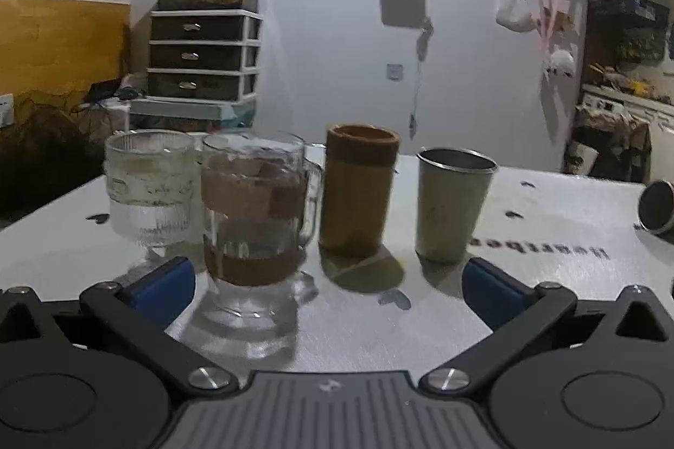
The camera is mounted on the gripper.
Can I get the width of the orange-brown cup located at [361, 153]?
[A] 4.0 centimeters [B] 6.0 centimeters
B
What depth does the camera see the beige metal cup located at [454, 178] at?
[A] 34.2 centimeters [B] 11.7 centimeters [C] 20.0 centimeters [D] 58.5 centimeters
A
Test: the beige metal cup located at [454, 178] width greater than 3.5 centimeters?
[A] No [B] Yes
B
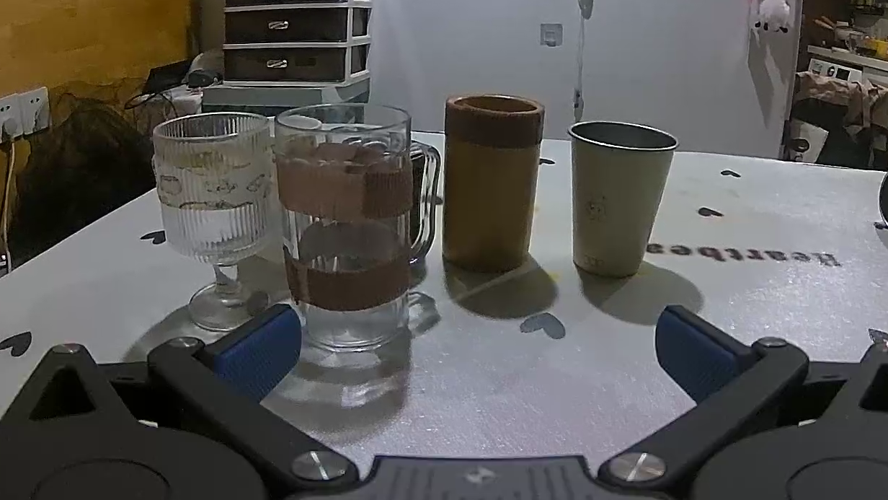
What depth does the camera see the beige metal cup located at [621, 163] at?
[A] 34.1 centimeters [B] 60.5 centimeters
A
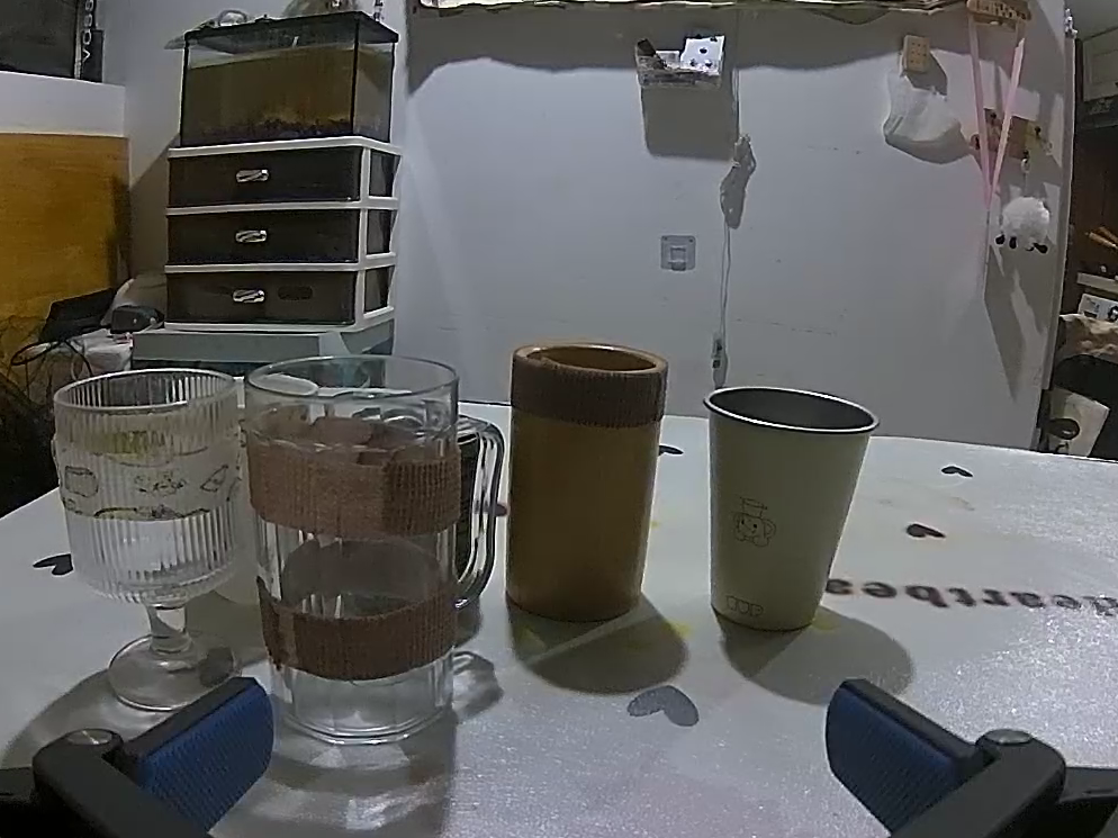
What depth does the camera see the beige metal cup located at [785, 453] at?
[A] 33.9 centimeters [B] 16.3 centimeters [C] 70.9 centimeters
A
